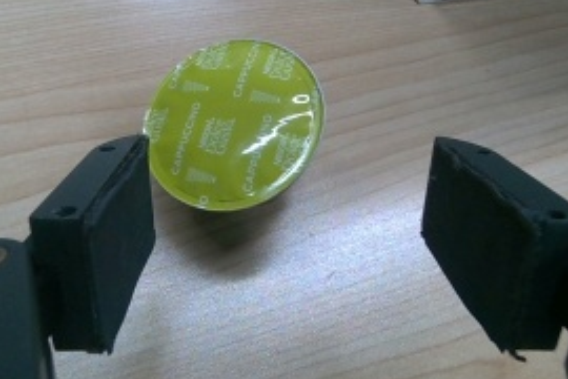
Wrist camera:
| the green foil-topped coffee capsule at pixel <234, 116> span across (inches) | 1.9 |
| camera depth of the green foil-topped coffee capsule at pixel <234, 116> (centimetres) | 12.5 |
